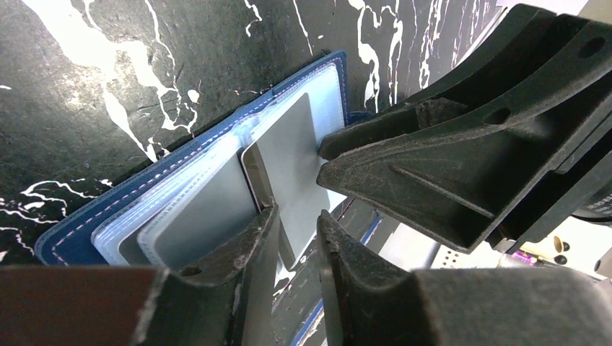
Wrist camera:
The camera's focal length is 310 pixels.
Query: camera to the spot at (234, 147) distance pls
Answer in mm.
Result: 128
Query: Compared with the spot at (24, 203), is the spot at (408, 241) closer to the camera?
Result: no
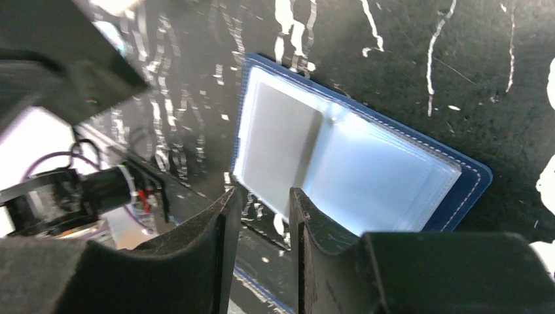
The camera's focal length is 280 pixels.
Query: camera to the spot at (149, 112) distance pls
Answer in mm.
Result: 341
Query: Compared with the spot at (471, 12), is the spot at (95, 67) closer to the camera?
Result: no
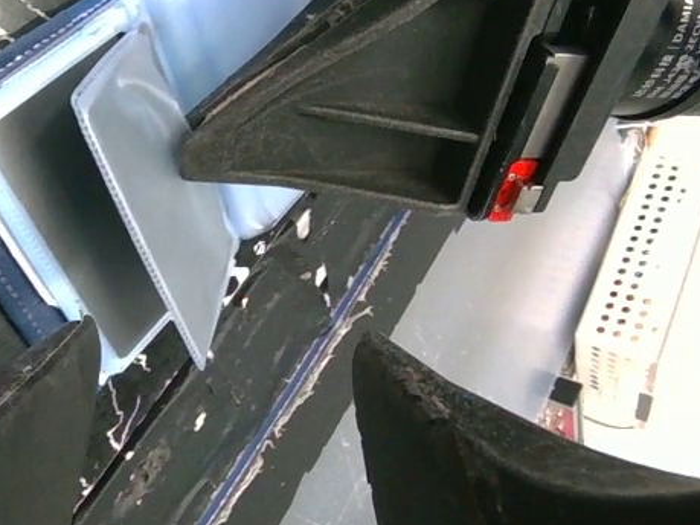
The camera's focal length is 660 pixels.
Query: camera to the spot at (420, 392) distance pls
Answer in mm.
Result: 104
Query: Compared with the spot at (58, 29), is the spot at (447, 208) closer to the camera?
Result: no
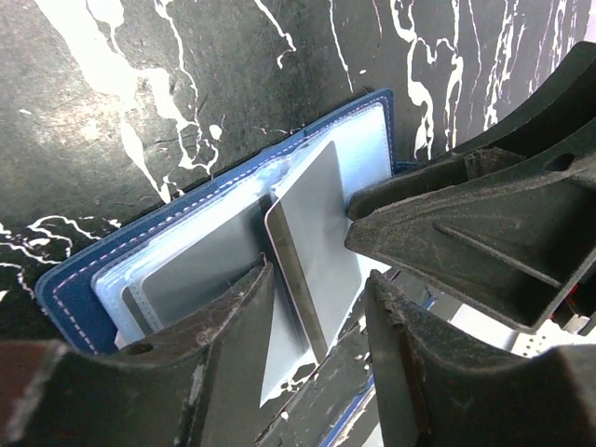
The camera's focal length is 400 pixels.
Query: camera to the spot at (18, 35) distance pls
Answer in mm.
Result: 88
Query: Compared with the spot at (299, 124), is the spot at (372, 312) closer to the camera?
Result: yes
